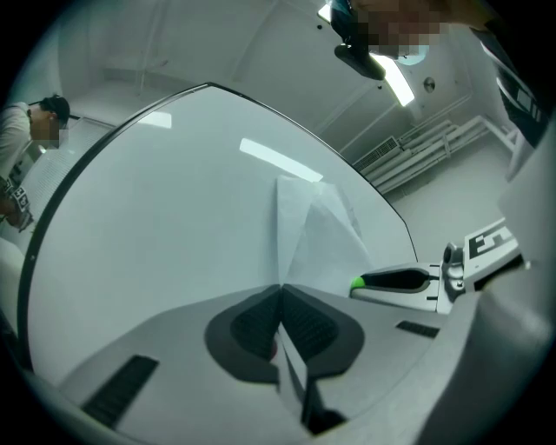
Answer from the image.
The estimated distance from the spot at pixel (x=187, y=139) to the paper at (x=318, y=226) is 7.7 in.
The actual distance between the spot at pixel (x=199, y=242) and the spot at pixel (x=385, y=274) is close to 8.5 in.
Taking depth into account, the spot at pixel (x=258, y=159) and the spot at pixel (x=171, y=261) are 6.0 in apart.
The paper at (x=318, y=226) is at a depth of 6.5 in.
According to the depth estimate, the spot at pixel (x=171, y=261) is 3.0 in from the camera.
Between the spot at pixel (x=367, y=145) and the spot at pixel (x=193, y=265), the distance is 87.6 in.
